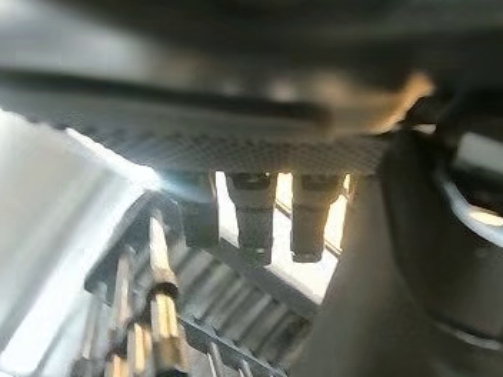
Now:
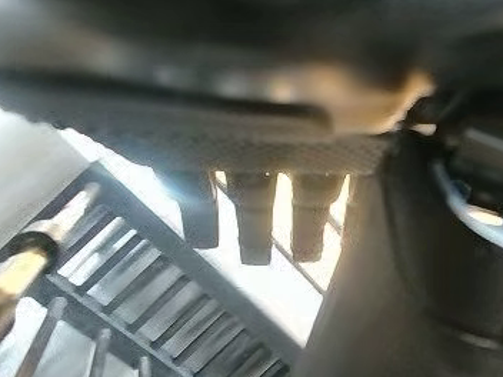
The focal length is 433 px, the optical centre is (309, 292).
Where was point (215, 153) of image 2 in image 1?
on the gripper
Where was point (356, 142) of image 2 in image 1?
on the gripper
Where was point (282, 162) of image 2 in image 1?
on the gripper
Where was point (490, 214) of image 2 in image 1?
on the gripper
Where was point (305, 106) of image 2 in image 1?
on the gripper
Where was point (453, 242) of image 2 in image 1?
on the gripper
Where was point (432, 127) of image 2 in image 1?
on the gripper
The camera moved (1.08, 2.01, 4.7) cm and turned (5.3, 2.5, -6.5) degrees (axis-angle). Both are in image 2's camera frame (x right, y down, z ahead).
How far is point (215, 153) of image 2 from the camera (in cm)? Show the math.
In image 1: it moves with the camera, so can't triangulate
Depth ≈ 7.0 cm
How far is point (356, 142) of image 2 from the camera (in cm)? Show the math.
In image 1: it moves with the camera, so can't triangulate
Depth ≈ 6.2 cm
